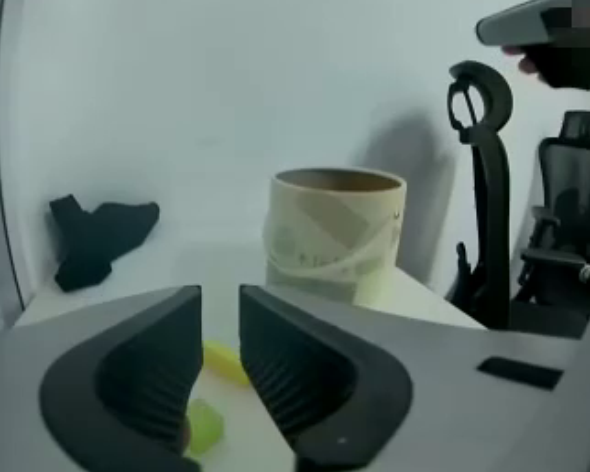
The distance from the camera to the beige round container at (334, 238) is 31.1 cm.
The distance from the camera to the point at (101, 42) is 38.7 cm.
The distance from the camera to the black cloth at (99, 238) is 41.8 cm.
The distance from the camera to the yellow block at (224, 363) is 27.9 cm.
